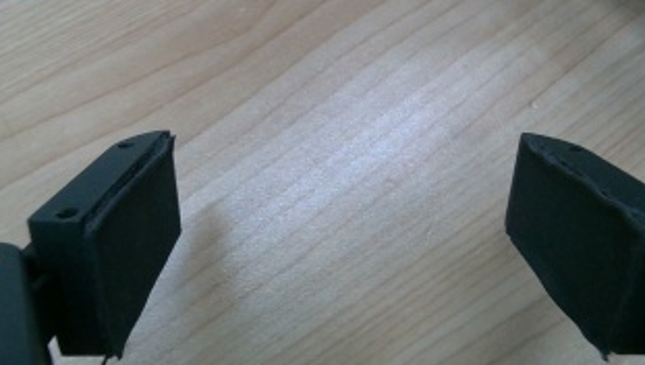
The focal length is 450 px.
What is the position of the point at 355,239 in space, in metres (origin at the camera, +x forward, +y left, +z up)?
(0.117, -0.009, -0.015)

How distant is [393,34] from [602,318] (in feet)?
0.313

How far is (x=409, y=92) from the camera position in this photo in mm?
131

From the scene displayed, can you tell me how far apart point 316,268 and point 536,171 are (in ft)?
0.183

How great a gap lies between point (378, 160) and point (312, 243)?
29 mm

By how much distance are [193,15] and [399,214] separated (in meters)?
0.088

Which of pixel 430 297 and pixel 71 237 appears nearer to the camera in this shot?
pixel 71 237

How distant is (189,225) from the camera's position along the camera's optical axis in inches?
4.64

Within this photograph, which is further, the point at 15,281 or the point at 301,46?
the point at 301,46

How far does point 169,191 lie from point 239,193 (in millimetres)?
28

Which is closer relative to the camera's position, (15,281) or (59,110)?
(15,281)

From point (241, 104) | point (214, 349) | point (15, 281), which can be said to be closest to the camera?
point (15, 281)

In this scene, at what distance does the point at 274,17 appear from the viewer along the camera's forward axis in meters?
0.139

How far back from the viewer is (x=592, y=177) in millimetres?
79

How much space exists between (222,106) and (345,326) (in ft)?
0.226

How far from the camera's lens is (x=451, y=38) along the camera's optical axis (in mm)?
138

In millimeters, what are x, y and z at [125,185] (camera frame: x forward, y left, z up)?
(78, 34, -1)

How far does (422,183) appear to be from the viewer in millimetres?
122

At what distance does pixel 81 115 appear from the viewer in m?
0.127

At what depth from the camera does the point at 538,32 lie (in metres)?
0.139

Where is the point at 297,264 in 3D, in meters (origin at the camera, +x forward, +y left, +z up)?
(0.115, 0.006, -0.021)

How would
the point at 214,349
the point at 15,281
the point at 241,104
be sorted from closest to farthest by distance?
the point at 15,281
the point at 214,349
the point at 241,104

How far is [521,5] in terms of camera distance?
142mm
